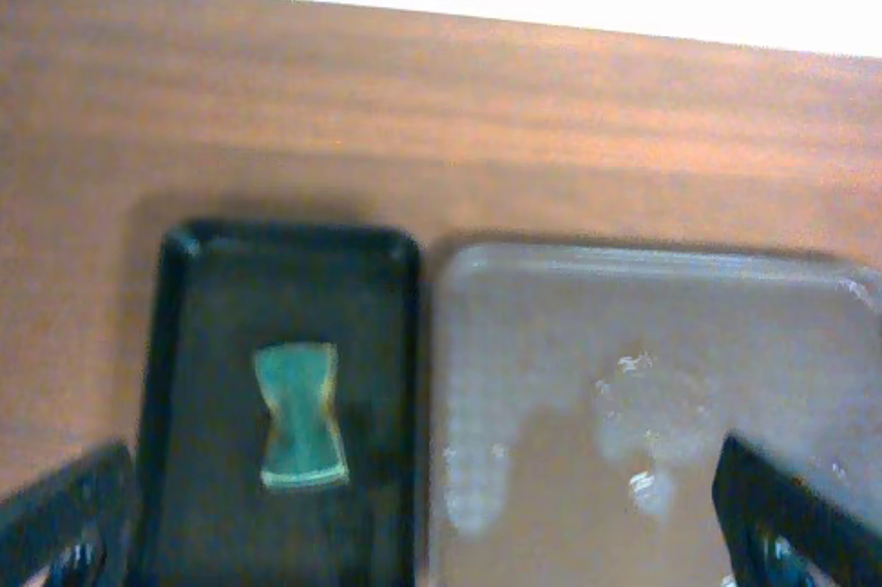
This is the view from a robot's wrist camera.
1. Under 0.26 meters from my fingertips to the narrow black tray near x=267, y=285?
Nope.
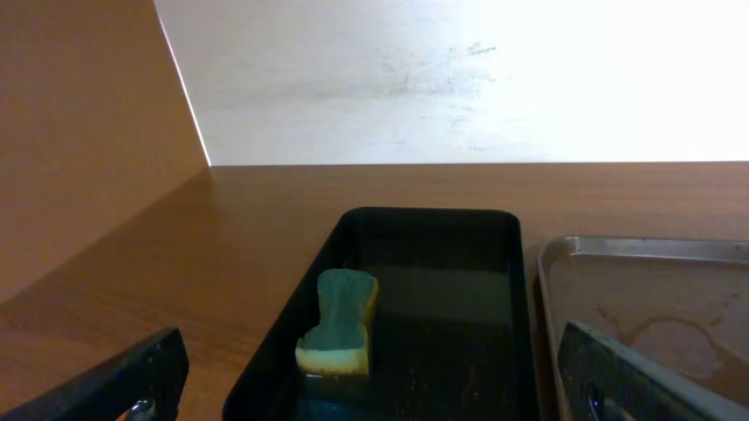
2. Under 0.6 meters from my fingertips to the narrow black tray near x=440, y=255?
Yep.
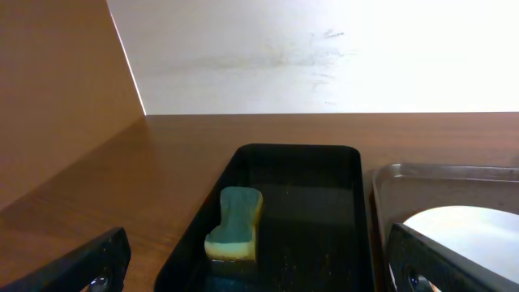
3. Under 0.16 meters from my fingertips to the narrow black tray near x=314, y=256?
Nope.
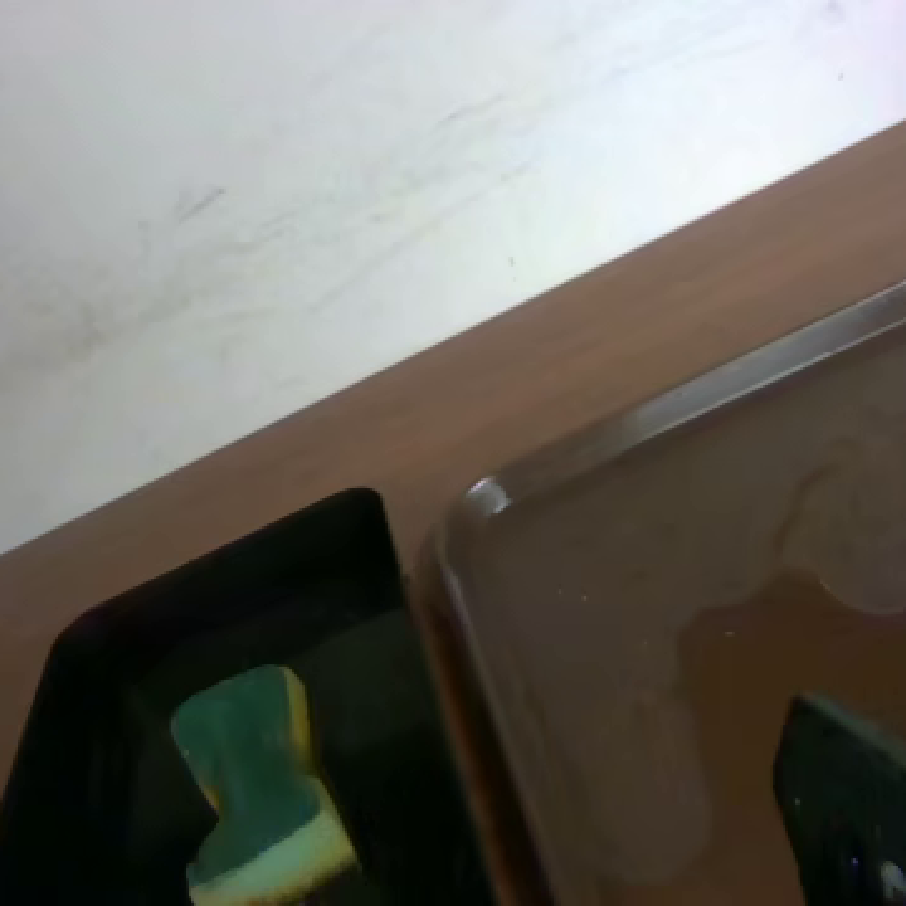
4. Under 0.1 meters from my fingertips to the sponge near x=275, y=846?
Nope.
